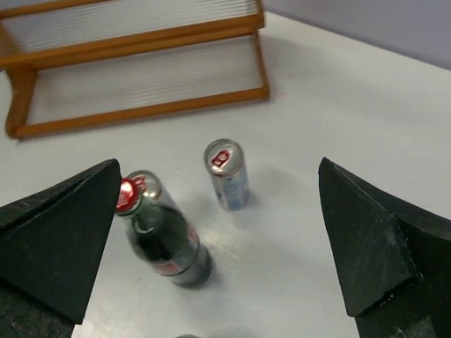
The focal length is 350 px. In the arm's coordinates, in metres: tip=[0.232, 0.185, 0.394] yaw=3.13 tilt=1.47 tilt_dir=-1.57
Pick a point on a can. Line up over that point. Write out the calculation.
Can: pixel (224, 157)
Where the gripper would land: (261, 297)
Error right in the image ≈ -0.035 m
Error up in the image ≈ 0.146 m
Image right, in the arm's axes = (cos(yaw), sin(yaw)) = (cos(3.13), sin(3.13)) = (-1.000, 0.012)
Image up, in the arm's axes = (-sin(yaw), cos(yaw)) = (-0.012, -1.000)
Move = error right * image right + error up * image up = -0.035 * (-1.000, 0.012) + 0.146 * (-0.012, -1.000) = (0.033, -0.146) m
Target = tip + move = (0.232, 0.185) + (0.033, -0.146) = (0.265, 0.039) m
Length of the move = sqrt(0.033^2 + (-0.146)^2) = 0.150 m
Lined up already (within 0.02 m)? 0.150 >= 0.02, so no
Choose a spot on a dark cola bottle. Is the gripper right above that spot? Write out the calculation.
Dark cola bottle: pixel (163, 238)
Where the gripper would land: (261, 297)
Error right in the image ≈ -0.081 m
Error up in the image ≈ 0.025 m
Image right, in the arm's axes = (cos(yaw), sin(yaw)) = (cos(3.13), sin(3.13)) = (-1.000, 0.012)
Image up, in the arm's axes = (-sin(yaw), cos(yaw)) = (-0.012, -1.000)
Move = error right * image right + error up * image up = -0.081 * (-1.000, 0.012) + 0.025 * (-0.012, -1.000) = (0.081, -0.026) m
Target = tip + move = (0.232, 0.185) + (0.081, -0.026) = (0.313, 0.159) m
Length of the move = sqrt(0.081^2 + (-0.026)^2) = 0.085 m
Lined up (within 0.02 m)? 0.085 >= 0.02, so no
